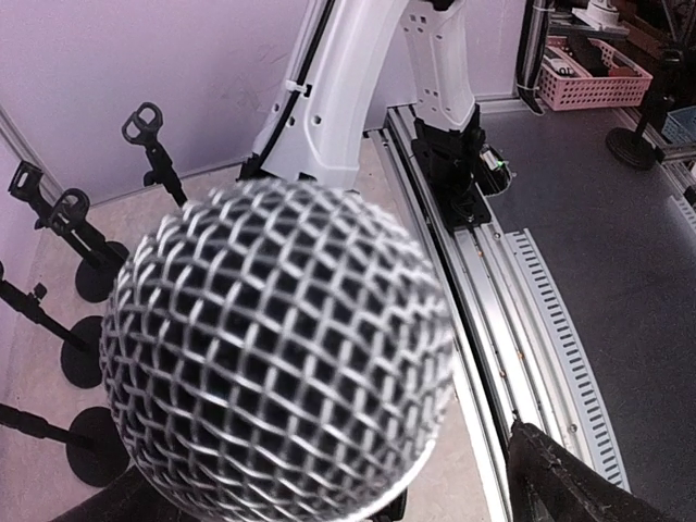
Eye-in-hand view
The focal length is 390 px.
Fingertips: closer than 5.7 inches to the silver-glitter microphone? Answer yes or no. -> Yes.
